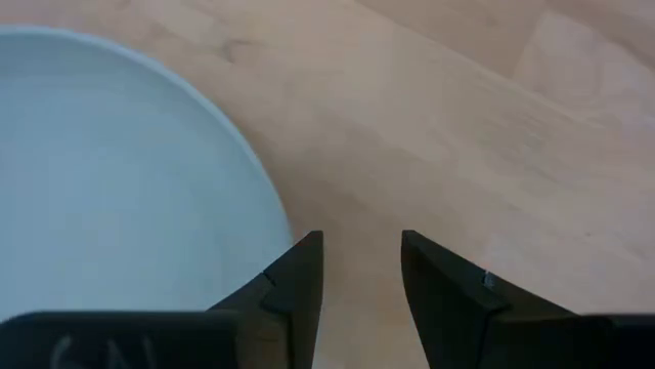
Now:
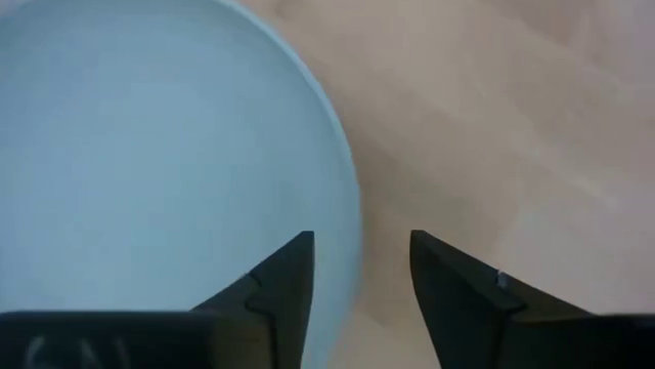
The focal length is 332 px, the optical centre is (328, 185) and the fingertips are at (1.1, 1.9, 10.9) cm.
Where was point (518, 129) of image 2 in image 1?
[470, 159]
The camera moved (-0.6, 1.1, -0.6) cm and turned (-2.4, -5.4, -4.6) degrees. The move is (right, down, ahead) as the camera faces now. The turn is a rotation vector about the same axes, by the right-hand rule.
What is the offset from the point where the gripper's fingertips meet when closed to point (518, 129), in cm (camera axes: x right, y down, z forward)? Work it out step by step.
Match in image 1: (470, 159)
Lens distortion: small
Without the rotation = (470, 159) rotated by (2.4, 5.4, 4.6) degrees = (512, 157)
Disparity in y = 157 − 129 = 28 px
Pixels from centre = 157 − 185 = -28 px
Depth = (focal length × move down − pixels from centre × move ahead) / disparity = (332 × 1.1 − (-28) × (-0.6)) / 28 = (365.2 − 16.8) / 28 = 348.4 / 28 = 12.4 cm
Right of the camera = (x − centre x) × depth / focal length = (518 − 328) × 12.4 / 332 = 7.1 cm
Down from the camera = (y − centre y) × depth / focal length = (129 − 185) × 12.4 / 332 = -2.1 cm
Offset = (right, down, depth) − fingertips = (7.1, -2.1, 12.4) − (1.1, 1.9, 10.9) = (6.0, -4.0, 1.5) cm
Is that point where the fingertips would close? no
